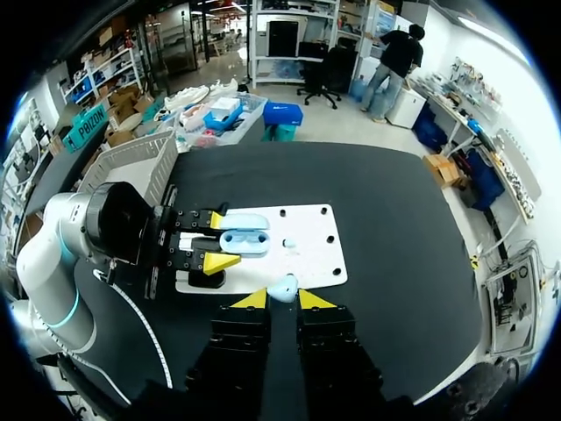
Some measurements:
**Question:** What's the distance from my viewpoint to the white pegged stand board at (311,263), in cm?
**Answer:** Its depth is about 30.7 centimeters.

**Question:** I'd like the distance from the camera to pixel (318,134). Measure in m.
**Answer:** 1.786 meters from the camera.

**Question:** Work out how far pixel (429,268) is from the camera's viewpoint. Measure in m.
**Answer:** That's 0.315 meters.

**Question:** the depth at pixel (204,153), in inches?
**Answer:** It's about 17.6 inches away.

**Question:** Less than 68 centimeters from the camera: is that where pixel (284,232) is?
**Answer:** Yes.

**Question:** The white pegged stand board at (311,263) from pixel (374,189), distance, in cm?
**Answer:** Roughly 25.3 centimeters in a straight line.

